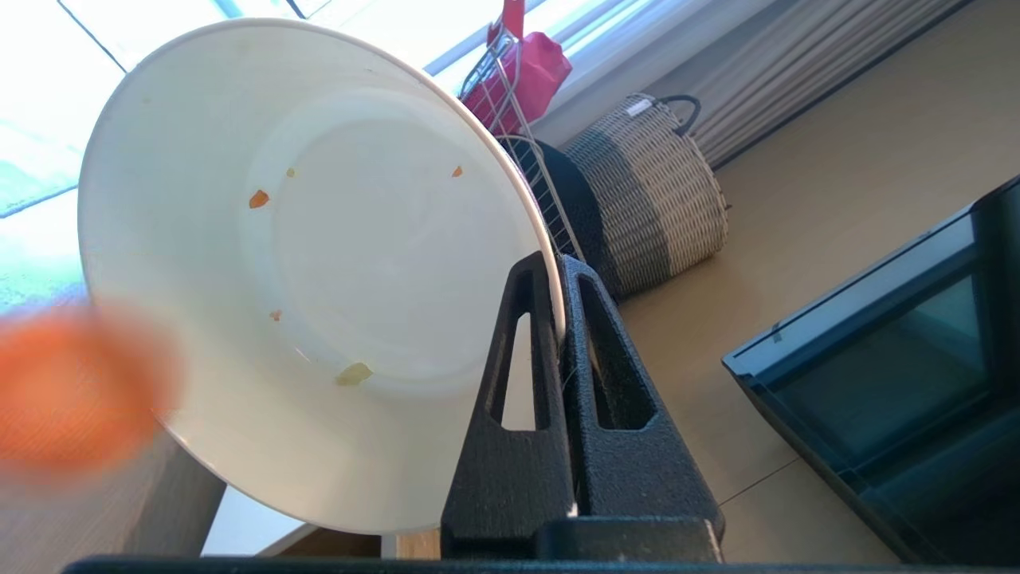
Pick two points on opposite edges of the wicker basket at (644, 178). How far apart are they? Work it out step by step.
Actual span ~ 38.9 cm
Endpoints: (624, 100), (671, 276)
Span in the image = sqrt((671 - 624)**2 + (276 - 100)**2) = 182 px
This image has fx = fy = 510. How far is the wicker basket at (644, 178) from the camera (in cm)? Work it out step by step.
Depth = focal length * actual span / span in the image = 510 * 38.9 / 182 = 109.0 cm
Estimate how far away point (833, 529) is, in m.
0.67
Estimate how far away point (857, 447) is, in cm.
63.3
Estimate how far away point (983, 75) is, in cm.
104.9
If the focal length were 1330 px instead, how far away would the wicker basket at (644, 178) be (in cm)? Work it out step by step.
Depth = focal length * actual span / span in the image = 1330 * 38.9 / 182 = 284.3 cm
